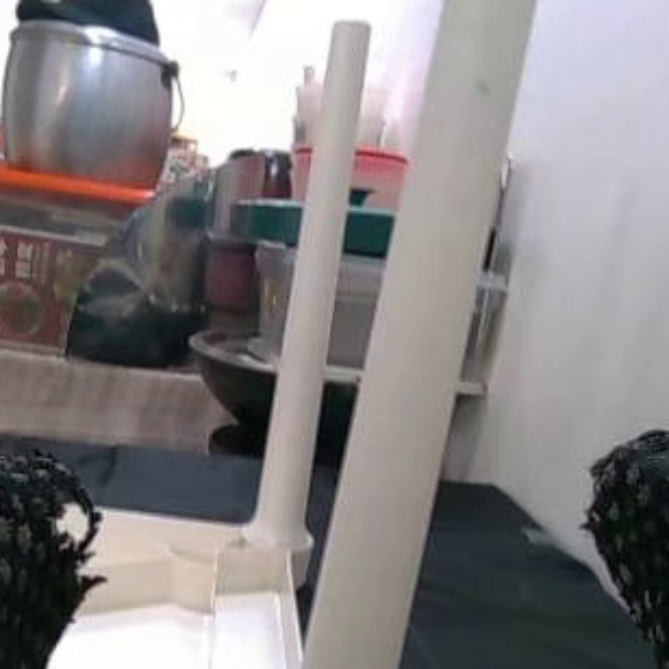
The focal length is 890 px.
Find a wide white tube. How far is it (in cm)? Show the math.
Pixel: (276, 524)
Opposite edges: (276, 547), (336, 25)
Span in the image = sqrt((336 - 276)^2 + (547 - 25)^2) = 525 px
Physical span ≈ 34.0 cm
Distance = focal length * physical span / span in the image = 890 * 34.0 / 525 = 57.6 cm
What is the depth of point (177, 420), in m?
1.415
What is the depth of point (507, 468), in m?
1.005
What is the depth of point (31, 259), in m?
1.373
